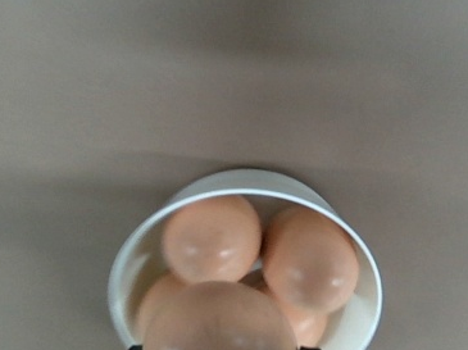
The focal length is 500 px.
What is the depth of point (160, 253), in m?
0.235
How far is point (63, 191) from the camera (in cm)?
24.4
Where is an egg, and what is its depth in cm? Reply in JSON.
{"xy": [210, 240], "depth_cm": 19.9}
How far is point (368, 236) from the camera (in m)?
0.256
